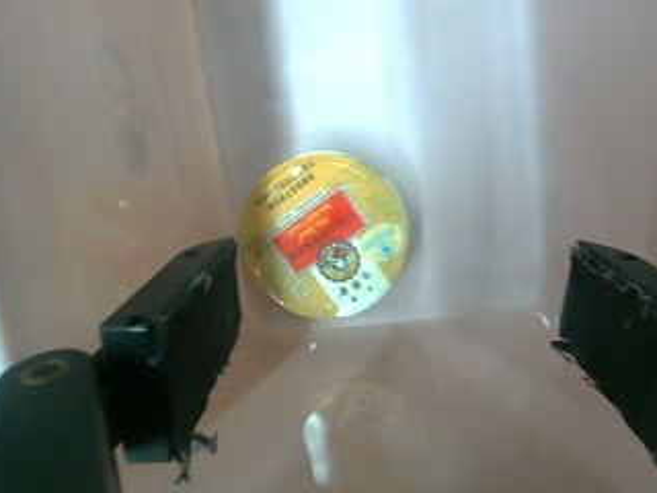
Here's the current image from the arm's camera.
**Question:** What is the true 3D distance from the spot at pixel (454, 146) to the spot at pixel (393, 218)?
a: 0.9 centimeters
b: 2.6 centimeters
c: 1.5 centimeters
d: 4.5 centimeters
**Answer:** d

**Question:** The spot at pixel (294, 118) is how far from the camera?
a: 73.0 centimeters
b: 31.4 centimeters
c: 47.9 centimeters
d: 20.6 centimeters
**Answer:** d

**Question:** please estimate depth for the spot at pixel (454, 146)
a: 9.3 centimeters
b: 88.8 centimeters
c: 19.7 centimeters
d: 41.8 centimeters
**Answer:** c

**Question:** Please tell me the depth of the spot at pixel (514, 144) as seen from the camera.
a: 19.3 centimeters
b: 11.6 centimeters
**Answer:** a

